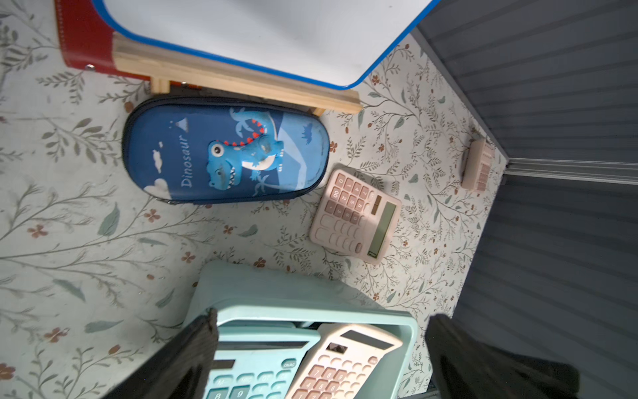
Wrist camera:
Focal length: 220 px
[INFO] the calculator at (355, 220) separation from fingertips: 29.0 centimetres
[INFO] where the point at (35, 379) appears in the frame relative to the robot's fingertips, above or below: Below
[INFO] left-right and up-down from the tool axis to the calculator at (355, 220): Right 6.3 centimetres and down 11.4 centimetres
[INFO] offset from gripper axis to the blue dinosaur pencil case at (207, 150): Left 11.8 centimetres and up 2.4 centimetres
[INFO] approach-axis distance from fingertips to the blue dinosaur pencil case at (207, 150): 17.2 centimetres
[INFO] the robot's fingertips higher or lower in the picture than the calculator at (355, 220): Lower
